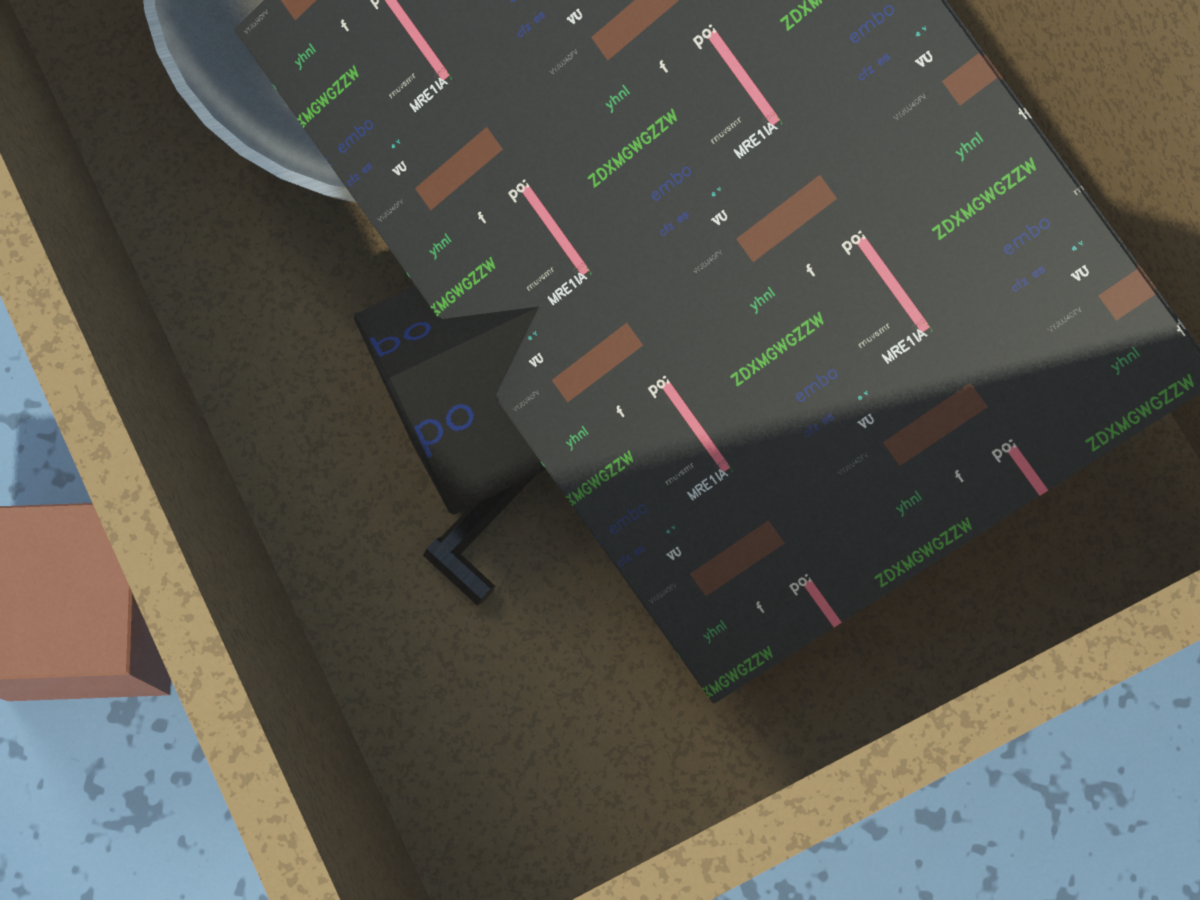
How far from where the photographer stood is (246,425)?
47.3cm

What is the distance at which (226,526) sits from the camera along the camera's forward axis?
1.277ft

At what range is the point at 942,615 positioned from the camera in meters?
0.46

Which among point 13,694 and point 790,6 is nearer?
point 790,6

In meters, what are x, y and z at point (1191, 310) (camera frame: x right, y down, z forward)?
(0.151, -0.036, 0.438)

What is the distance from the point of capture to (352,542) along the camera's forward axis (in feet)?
1.52

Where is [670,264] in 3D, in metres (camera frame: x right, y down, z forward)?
(0.017, -0.044, 0.408)

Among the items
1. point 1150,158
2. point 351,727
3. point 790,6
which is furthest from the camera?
point 351,727

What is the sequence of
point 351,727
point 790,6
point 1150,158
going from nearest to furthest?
point 790,6 → point 1150,158 → point 351,727

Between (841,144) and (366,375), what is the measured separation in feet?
0.51

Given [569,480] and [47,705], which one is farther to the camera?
[47,705]

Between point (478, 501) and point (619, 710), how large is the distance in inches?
2.65

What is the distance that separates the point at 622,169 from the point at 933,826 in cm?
18.9

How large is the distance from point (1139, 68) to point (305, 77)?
8.01 inches

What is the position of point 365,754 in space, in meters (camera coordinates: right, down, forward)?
(-0.062, 0.080, 0.450)

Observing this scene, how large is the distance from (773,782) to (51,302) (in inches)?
9.14

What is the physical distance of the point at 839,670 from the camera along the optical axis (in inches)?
17.97

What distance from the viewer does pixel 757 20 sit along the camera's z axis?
391 millimetres

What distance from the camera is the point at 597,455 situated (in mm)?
424

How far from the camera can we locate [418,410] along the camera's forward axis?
0.42m

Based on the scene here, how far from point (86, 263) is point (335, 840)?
0.456 feet

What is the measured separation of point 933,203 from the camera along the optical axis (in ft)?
1.26

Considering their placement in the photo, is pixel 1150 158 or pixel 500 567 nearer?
pixel 1150 158
